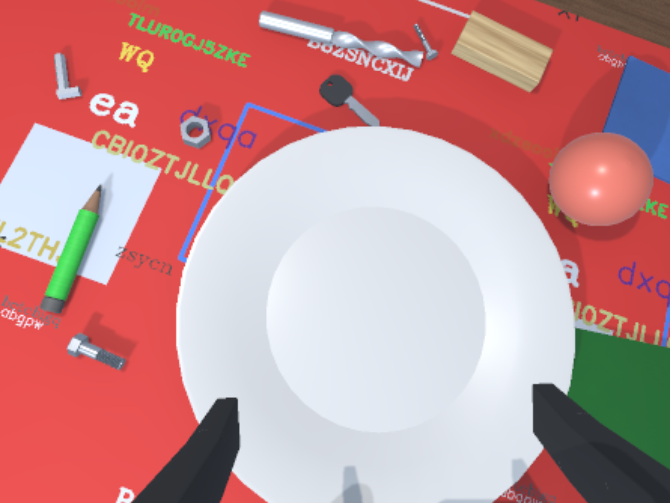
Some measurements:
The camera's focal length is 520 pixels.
Prompt: From this vantage point, how far off is the marker seen at (73, 255)?
Response: ~13.8 inches

Prompt: I want to know how far the nut seen at (190, 127) is from the camera.
Response: ~15.0 inches

Prompt: What's the camera's distance to the bolt seen at (94, 351)?
Response: ~13.5 inches

